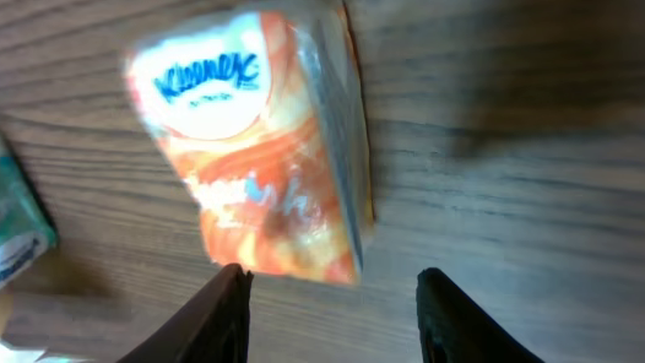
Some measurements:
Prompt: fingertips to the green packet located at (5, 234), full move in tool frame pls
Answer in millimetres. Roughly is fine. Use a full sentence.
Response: The fingertips will meet the green packet located at (5, 234) after a gripper-frame move of 154 mm to the left, 42 mm down and 72 mm forward.

